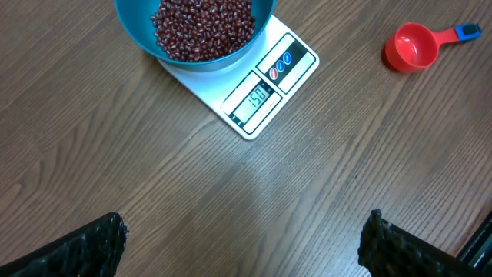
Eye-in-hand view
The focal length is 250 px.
Which way should you move, and how far in each direction, so you point directly at the scoop at (413, 43)? Reply in plain English. Getting the TCP in line with the scoop at (413, 43) takes 0.237 metres right and 0.040 metres up.
Please find the distance between the display and the gripper's fingertips. Reply in plain English. The distance from the fingertips to the display is 0.249 metres.
From where this photo was taken, how far away is the scoop at (413, 43)? Reply in plain English. From where the picture was taken, the scoop at (413, 43) is about 0.350 metres away.
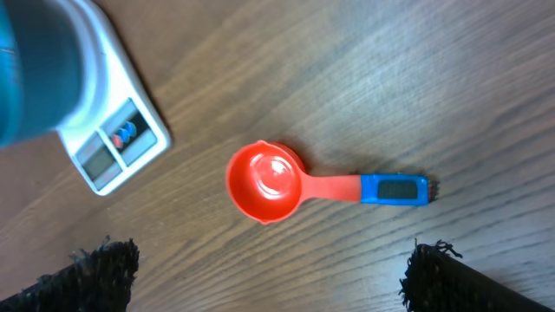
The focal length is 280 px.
Please find the distance between the scale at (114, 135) and the gripper's fingertips. Reply in plain English. The distance from the fingertips to the scale is 0.287 metres.
From where this photo was taken, how far away is the scoop? Reply in plain English. From where the picture was taken, the scoop is about 0.240 metres away.
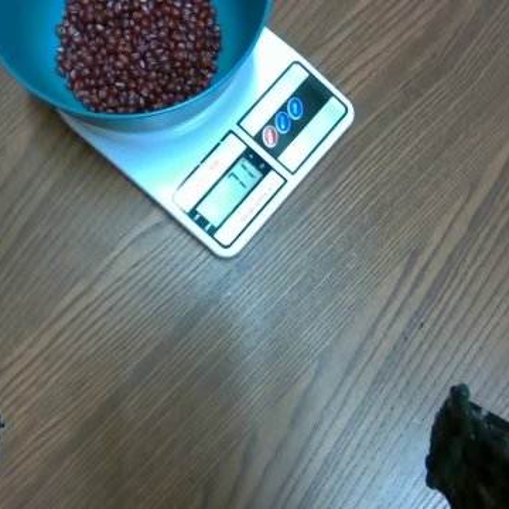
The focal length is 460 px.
Please find the distance between the scale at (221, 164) and the gripper's fingertips. Reply in plain English. The distance from the fingertips to the scale is 0.253 metres.
